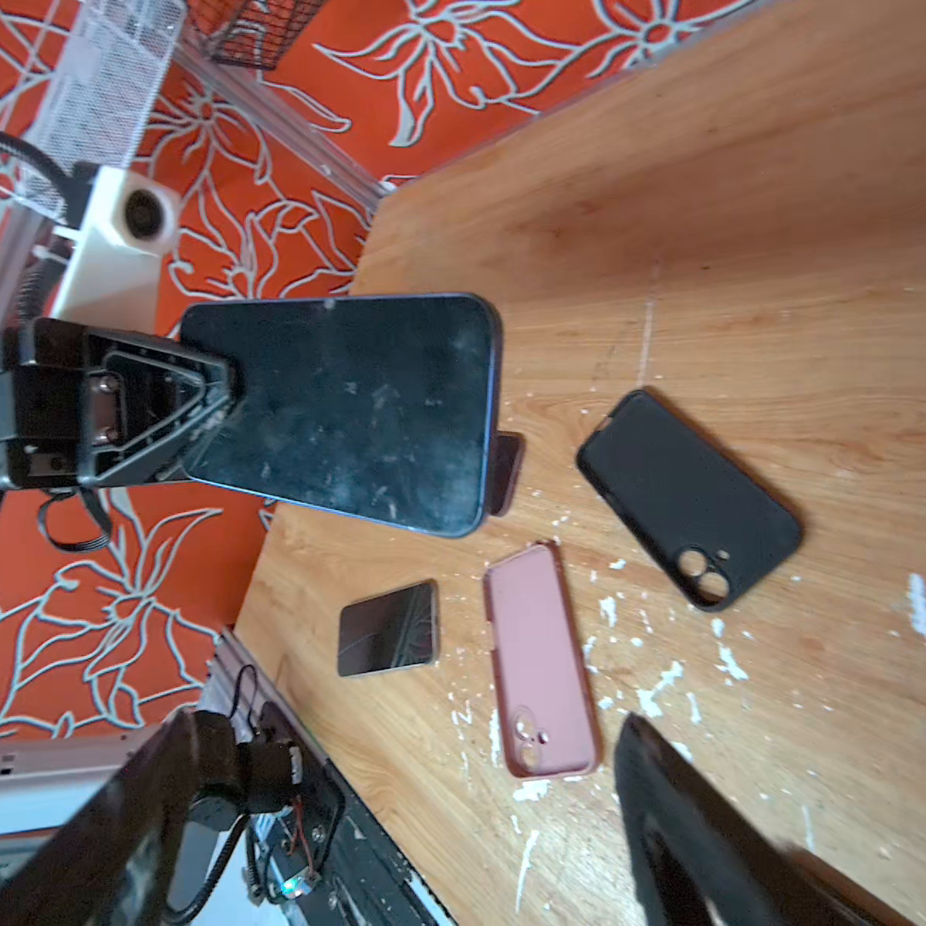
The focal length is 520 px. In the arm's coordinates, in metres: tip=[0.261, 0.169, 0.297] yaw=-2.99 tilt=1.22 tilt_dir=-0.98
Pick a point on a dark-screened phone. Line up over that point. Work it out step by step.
Dark-screened phone: pixel (346, 410)
Going straight down, the gripper lands at: (838, 766)
Gap right in the image: about -0.043 m
Gap up in the image: about 0.100 m
Image right, in the arm's axes = (cos(yaw), sin(yaw)) = (cos(-2.99), sin(-2.99)) = (-0.989, -0.151)
Image up, in the arm's axes = (-sin(yaw), cos(yaw)) = (0.151, -0.989)
Move = gap right * image right + gap up * image up = -0.043 * (-0.989, -0.151) + 0.100 * (0.151, -0.989) = (0.058, -0.092) m
New position = tip + move = (0.261, 0.169) + (0.058, -0.092) = (0.319, 0.077) m
Length of the move = sqrt(0.058^2 + (-0.092)^2) = 0.109 m
Lined up to begin with (within 0.02 m)? 0.109 >= 0.02, so no
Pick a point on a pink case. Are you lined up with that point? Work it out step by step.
Pink case: pixel (539, 657)
Going straight down, the gripper lands at: (838, 766)
Gap right in the image: about -0.161 m
Gap up in the image: about 0.071 m
Image right, in the arm's axes = (cos(yaw), sin(yaw)) = (cos(-2.99), sin(-2.99)) = (-0.989, -0.151)
Image up, in the arm's axes = (-sin(yaw), cos(yaw)) = (0.151, -0.989)
Move = gap right * image right + gap up * image up = -0.161 * (-0.989, -0.151) + 0.071 * (0.151, -0.989) = (0.170, -0.046) m
New position = tip + move = (0.261, 0.169) + (0.170, -0.046) = (0.431, 0.123) m
Length of the move = sqrt(0.170^2 + (-0.046)^2) = 0.176 m
Lined up (within 0.02 m)? 0.176 >= 0.02, so no
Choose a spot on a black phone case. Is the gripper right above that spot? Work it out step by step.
Black phone case: pixel (686, 496)
Going straight down, the gripper lands at: (838, 766)
Gap right in the image: about -0.029 m
Gap up in the image: about 0.147 m
Image right, in the arm's axes = (cos(yaw), sin(yaw)) = (cos(-2.99), sin(-2.99)) = (-0.989, -0.151)
Image up, in the arm's axes = (-sin(yaw), cos(yaw)) = (0.151, -0.989)
Move = gap right * image right + gap up * image up = -0.029 * (-0.989, -0.151) + 0.147 * (0.151, -0.989) = (0.051, -0.141) m
New position = tip + move = (0.261, 0.169) + (0.051, -0.141) = (0.312, 0.028) m
Length of the move = sqrt(0.051^2 + (-0.141)^2) = 0.150 m
Lined up (within 0.02 m)? 0.150 >= 0.02, so no
